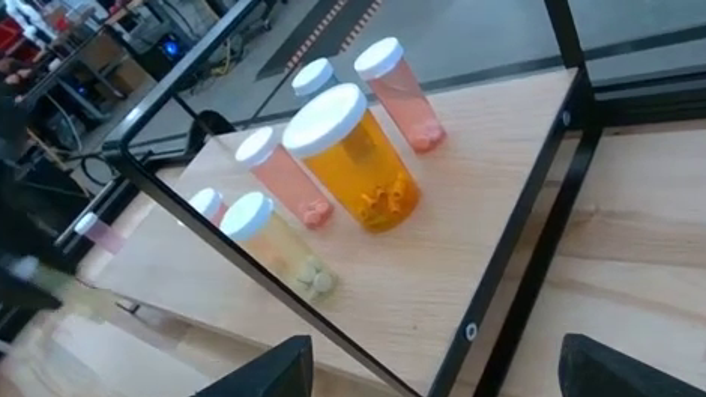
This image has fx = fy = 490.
Question: If detections are sorted by top-left-origin y in descending order, which comes first, the yellowish medicine bottle at [335, 137] or the cap at [316, 72]?
Answer: the yellowish medicine bottle

Question: Relative to the cap at [316, 72], does the gripper go away from or toward it when sliding slightly left in the camera's view?
Answer: toward

